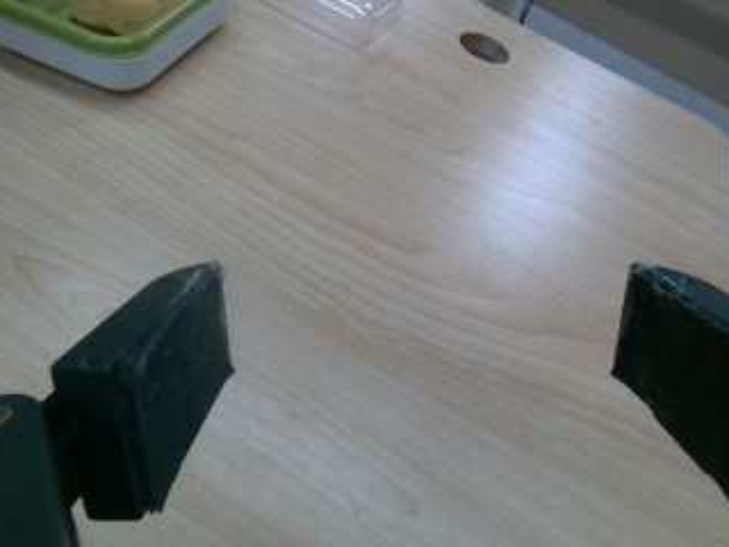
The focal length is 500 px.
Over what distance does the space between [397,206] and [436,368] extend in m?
0.11

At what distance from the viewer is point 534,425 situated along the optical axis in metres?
0.24

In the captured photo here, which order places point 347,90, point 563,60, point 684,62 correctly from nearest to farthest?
1. point 347,90
2. point 563,60
3. point 684,62

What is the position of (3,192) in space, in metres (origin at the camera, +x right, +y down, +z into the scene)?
(-0.171, -0.038, 0.244)

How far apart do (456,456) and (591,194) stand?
0.23m

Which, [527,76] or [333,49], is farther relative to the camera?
[527,76]

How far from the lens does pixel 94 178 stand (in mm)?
262

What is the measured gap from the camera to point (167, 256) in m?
0.25

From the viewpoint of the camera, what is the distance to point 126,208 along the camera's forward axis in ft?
0.84

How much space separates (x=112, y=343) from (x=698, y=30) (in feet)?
4.18

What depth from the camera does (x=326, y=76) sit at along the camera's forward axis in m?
0.37

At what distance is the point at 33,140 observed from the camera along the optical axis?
268 millimetres

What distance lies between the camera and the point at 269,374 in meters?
0.23

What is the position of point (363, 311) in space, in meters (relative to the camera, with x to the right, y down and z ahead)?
(0.000, 0.019, 0.256)

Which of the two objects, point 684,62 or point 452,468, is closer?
point 452,468

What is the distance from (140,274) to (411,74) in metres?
0.27

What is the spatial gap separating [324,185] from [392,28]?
21.6cm

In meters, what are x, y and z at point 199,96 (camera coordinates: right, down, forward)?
(-0.104, -0.112, 0.321)

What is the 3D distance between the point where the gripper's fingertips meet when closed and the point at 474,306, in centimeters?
16.7

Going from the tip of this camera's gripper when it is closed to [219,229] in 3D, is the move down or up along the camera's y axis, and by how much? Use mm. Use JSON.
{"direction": "up", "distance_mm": 30}

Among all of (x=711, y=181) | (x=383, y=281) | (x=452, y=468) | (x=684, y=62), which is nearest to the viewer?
(x=452, y=468)

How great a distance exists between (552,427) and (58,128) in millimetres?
301

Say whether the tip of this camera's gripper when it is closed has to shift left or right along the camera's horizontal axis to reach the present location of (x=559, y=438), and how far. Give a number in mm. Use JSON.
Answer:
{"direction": "right", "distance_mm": 79}

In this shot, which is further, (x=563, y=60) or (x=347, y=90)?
(x=563, y=60)

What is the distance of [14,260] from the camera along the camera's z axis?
0.23 m

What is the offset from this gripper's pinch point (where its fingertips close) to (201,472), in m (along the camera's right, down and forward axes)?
(-0.079, 0.071, 0.085)

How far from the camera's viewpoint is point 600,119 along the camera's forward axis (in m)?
0.42
